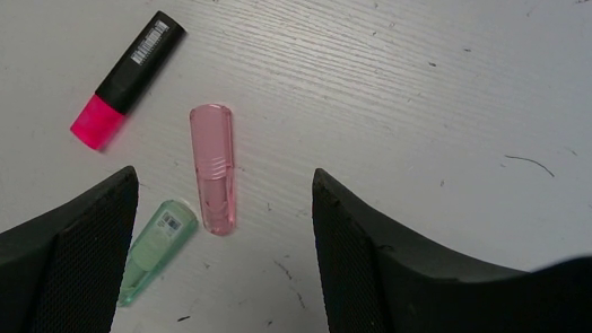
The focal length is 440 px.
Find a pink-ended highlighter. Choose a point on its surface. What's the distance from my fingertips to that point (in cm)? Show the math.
Where the fingertips would meet: at (223, 178), depth ≈ 14.9 cm
Pink-ended highlighter: at (99, 121), depth ≈ 30.2 cm
Forward = object depth − fingertip depth = 30.2 − 14.9 = 15.3 cm
Right of the fingertips ≈ -9.1 cm
Down from the fingertips ≈ -2.2 cm
Distance = √(forward² + right² + down²) = √(15.3² + (-9.1)² + (-2.2)²) = 17.9 cm
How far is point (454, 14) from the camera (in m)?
0.272
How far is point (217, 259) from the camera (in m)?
0.297
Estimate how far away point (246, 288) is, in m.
0.293
